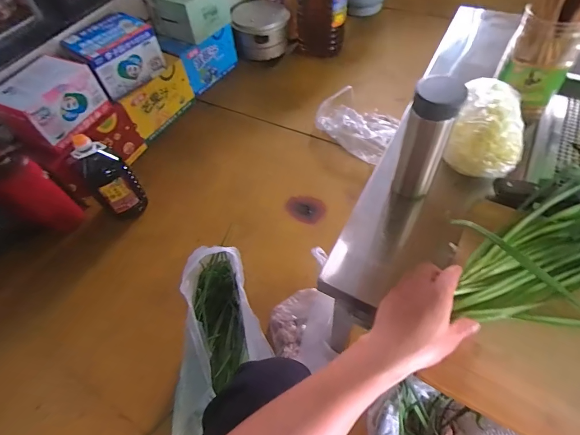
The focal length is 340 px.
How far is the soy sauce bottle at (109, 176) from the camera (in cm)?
117.7
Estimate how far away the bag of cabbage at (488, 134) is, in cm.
57.2
